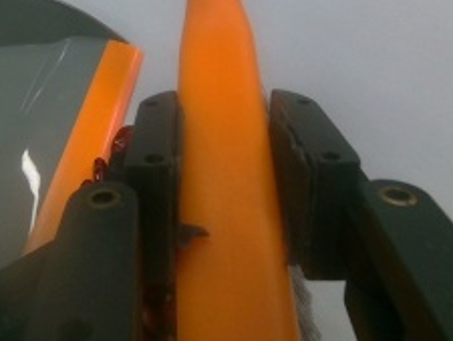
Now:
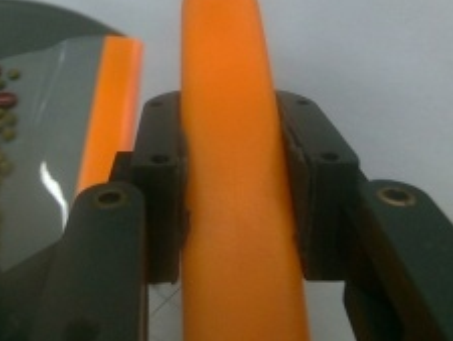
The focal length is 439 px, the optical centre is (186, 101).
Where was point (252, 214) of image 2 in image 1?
moved
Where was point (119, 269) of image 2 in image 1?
on the gripper
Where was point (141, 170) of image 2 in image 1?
on the gripper
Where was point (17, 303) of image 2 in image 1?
on the gripper
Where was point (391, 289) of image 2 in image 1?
on the gripper
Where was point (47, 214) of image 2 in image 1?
hidden
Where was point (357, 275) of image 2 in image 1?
on the gripper
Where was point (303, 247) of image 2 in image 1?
on the gripper
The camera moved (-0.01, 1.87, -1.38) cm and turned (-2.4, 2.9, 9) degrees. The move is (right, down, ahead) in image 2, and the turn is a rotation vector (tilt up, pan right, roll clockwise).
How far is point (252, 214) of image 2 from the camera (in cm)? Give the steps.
In image 1: it moved, so can't triangulate
Depth by eye ≈ 8.2 cm
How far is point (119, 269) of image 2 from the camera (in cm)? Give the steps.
In image 1: it moves with the camera, so can't triangulate
Depth by eye ≈ 5.5 cm
